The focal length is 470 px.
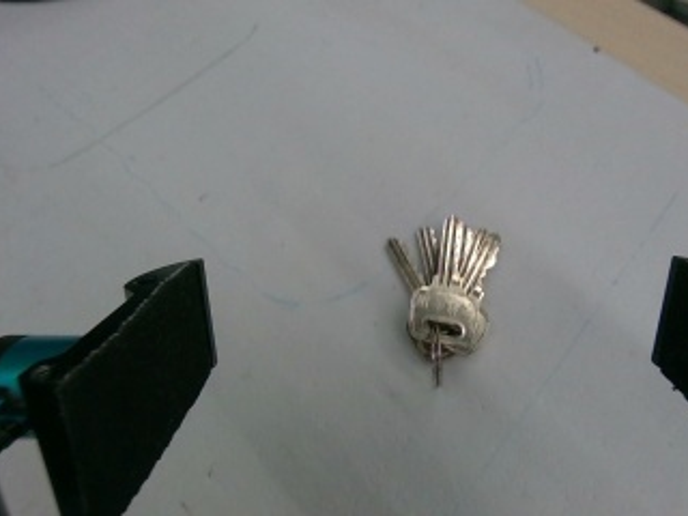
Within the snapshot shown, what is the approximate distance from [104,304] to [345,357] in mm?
90

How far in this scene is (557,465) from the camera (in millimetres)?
147

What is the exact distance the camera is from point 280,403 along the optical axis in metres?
0.159

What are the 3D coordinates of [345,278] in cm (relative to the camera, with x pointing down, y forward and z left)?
(0.8, 17.7, -0.1)

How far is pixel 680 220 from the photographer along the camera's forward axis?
0.594 ft

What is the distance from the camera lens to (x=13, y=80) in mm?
223

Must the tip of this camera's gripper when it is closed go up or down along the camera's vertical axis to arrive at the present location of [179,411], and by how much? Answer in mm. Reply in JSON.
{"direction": "down", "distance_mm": 19}

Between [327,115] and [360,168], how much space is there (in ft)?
0.105

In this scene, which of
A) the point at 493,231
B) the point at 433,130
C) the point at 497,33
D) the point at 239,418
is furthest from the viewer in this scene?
the point at 497,33

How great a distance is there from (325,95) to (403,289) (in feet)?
0.325

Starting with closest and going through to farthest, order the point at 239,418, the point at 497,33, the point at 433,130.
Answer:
the point at 239,418 → the point at 433,130 → the point at 497,33

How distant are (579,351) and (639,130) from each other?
0.111 meters

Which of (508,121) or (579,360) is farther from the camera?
(508,121)

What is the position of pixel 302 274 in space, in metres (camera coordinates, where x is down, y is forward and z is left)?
(0.006, 0.178, 0.015)

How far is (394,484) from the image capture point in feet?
0.483

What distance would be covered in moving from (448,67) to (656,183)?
107mm

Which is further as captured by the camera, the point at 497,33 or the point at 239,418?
the point at 497,33

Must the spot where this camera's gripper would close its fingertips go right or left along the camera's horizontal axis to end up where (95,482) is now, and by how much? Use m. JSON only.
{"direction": "left", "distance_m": 0.048}

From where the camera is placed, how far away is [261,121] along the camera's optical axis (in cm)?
20.9

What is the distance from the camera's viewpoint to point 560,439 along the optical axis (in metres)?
0.150

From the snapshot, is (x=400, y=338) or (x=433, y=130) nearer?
(x=400, y=338)

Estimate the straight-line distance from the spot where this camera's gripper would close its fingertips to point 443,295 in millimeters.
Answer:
59

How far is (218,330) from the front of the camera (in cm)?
17.1

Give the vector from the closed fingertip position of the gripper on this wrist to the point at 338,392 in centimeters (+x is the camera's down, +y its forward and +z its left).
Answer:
(3.9, 4.9, 2.0)

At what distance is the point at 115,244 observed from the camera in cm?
18.7

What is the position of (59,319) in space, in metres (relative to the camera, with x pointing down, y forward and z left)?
(0.022, 0.175, 0.101)

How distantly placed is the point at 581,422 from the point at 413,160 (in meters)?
0.119
